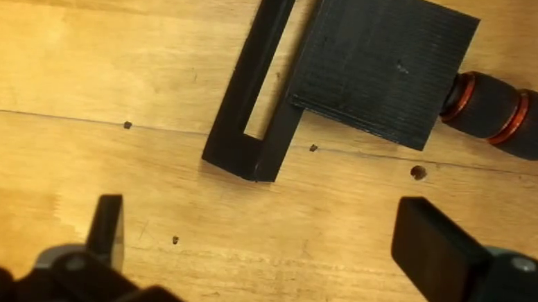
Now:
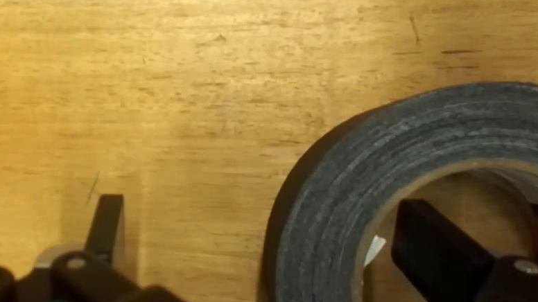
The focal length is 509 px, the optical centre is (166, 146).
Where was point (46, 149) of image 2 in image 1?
out of view
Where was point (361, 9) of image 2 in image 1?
[299, 290]
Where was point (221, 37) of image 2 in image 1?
[217, 292]
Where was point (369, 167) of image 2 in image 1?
out of view
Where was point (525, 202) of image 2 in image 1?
out of view
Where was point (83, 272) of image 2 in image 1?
on the gripper
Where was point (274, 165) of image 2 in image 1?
out of view
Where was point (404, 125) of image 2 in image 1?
out of view
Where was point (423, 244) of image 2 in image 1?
on the gripper
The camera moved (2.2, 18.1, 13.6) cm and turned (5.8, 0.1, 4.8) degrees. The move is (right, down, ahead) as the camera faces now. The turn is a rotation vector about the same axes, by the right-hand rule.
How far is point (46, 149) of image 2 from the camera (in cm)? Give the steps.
Same point in image 1: out of view, so can't triangulate
Depth by eye ≈ 22.0 cm
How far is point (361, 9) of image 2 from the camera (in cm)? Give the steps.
Same point in image 1: (299, 290)
Lens distortion: small
Without the rotation = (299, 290) rotated by (-5.8, -0.1, -4.8) degrees = (317, 335)
Parallax in y = 335 - 9 = 326 px
Pixels from centre = 335 - 146 = 189 px
Depth = (focal length × move down - pixels from centre × move ahead) / parallax = (509 × 18.1 - 189 × 13.6) / 326 = (9212.9 - 2570.4) / 326 = 6642.5 / 326 = 20.4 cm
